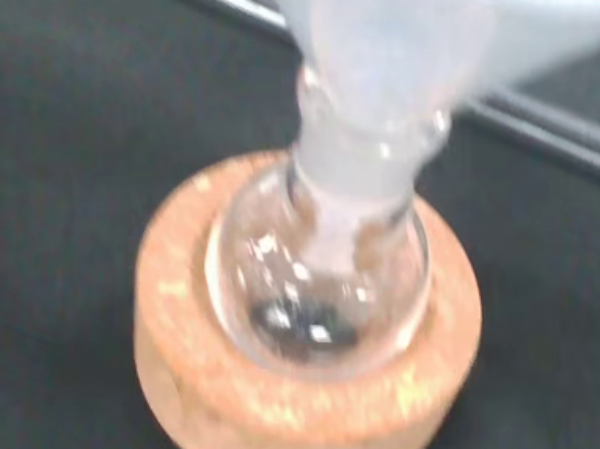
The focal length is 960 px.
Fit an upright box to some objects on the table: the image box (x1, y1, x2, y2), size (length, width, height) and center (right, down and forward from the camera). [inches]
clear glass object: [206, 68, 449, 378], [1.8, 1.3, 3.3], [0.2, 0.4, 7.8] in

